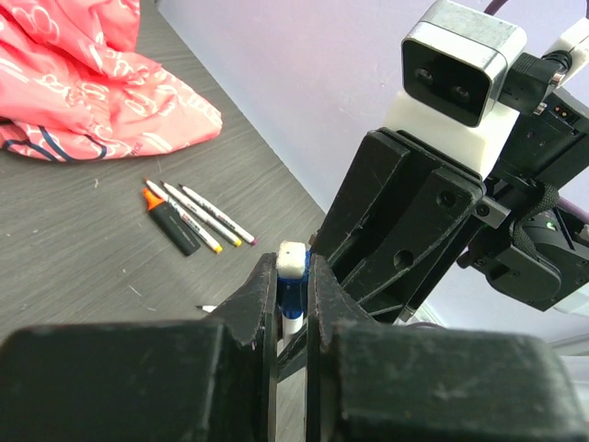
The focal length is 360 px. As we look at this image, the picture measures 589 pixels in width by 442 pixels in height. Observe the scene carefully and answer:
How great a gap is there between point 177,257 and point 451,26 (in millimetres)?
381

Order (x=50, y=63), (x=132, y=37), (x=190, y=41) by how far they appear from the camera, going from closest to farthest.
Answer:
(x=50, y=63)
(x=132, y=37)
(x=190, y=41)

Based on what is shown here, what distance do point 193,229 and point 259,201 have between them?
145mm

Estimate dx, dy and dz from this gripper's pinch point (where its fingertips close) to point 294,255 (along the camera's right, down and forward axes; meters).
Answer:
(0.002, -0.006, -0.026)

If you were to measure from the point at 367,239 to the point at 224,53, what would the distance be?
0.626 meters

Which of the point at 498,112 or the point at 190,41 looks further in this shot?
the point at 190,41

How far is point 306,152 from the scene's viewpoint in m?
0.699

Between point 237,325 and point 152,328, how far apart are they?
0.146ft

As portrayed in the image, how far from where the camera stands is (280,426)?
1.365 feet

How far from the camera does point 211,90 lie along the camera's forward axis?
0.643 metres

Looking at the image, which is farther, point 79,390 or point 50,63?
point 50,63

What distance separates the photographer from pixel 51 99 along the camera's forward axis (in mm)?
362

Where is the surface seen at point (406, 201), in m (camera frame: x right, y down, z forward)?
(0.055, -0.011, 0.179)

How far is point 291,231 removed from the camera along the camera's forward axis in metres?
0.598

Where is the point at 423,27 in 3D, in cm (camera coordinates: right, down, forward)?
(5.3, -8.0, 14.6)

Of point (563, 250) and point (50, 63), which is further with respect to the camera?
point (50, 63)

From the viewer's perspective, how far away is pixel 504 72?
138 millimetres

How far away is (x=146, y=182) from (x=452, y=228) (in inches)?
15.67

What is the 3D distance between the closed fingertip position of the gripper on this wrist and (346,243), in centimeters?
4.1

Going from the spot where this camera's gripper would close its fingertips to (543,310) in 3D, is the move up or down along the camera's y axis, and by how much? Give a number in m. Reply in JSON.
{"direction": "down", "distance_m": 0.047}

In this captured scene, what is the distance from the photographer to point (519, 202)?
0.747 ft

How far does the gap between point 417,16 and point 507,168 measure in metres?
0.419

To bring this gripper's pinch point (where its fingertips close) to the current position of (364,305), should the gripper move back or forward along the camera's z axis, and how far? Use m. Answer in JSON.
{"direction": "forward", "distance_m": 0.037}

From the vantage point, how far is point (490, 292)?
678 mm

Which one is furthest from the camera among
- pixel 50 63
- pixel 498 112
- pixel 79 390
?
pixel 50 63

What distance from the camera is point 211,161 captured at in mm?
557

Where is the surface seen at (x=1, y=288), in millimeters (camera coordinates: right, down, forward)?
(-257, 58, 312)
